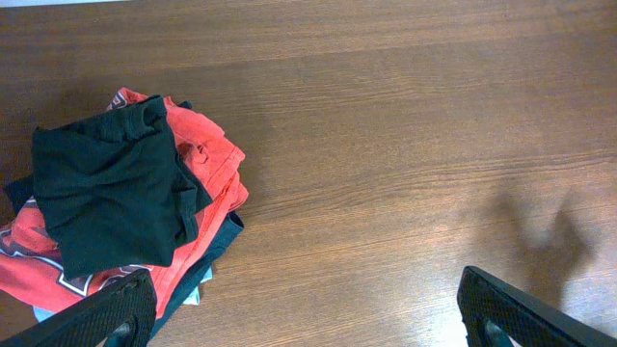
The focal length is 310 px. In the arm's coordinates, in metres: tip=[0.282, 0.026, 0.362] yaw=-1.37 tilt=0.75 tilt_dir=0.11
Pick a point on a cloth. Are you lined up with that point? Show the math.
Cloth: at (33, 279)
Going straight down, the gripper lands at: (286, 271)
Gap right in the image ≈ -0.245 m
Gap up in the image ≈ -0.007 m
Image right, in the arm's axes = (cos(yaw), sin(yaw)) = (cos(-1.37), sin(-1.37)) = (0.199, -0.980)
Image up, in the arm's axes = (-sin(yaw), cos(yaw)) = (0.980, 0.199)
Move = gap right × image right + gap up × image up = -0.245 × (0.199, -0.980) + (-0.007) × (0.980, 0.199) = (-0.056, 0.239) m
New position = tip + move = (0.282, 0.026) + (-0.056, 0.239) = (0.226, 0.265) m
Distance to move = √((-0.056)² + 0.239²) = 0.245 m
Lined up (within 0.02 m)? 0.245 ≥ 0.02, so no
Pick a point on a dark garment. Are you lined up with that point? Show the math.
Dark garment: at (120, 196)
Going straight down, the gripper lands at: (286, 271)
Gap right in the image ≈ -0.172 m
Gap up in the image ≈ 0.073 m
Image right, in the arm's axes = (cos(yaw), sin(yaw)) = (cos(-1.37), sin(-1.37)) = (0.199, -0.980)
Image up, in the arm's axes = (-sin(yaw), cos(yaw)) = (0.980, 0.199)
Move = gap right × image right + gap up × image up = -0.172 × (0.199, -0.980) + 0.073 × (0.980, 0.199) = (0.037, 0.183) m
New position = tip + move = (0.282, 0.026) + (0.037, 0.183) = (0.319, 0.209) m
Distance to move = √(0.037² + 0.183²) = 0.187 m
Lined up (within 0.02 m)? 0.187 ≥ 0.02, so no
